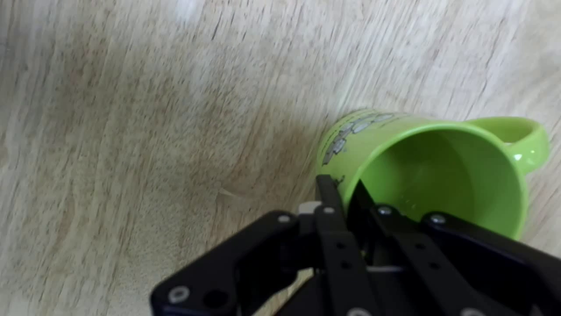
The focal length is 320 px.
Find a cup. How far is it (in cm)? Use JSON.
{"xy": [438, 176], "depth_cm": 20.9}
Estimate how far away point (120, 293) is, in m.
0.25
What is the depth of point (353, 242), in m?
0.10
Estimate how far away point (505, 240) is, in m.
0.11
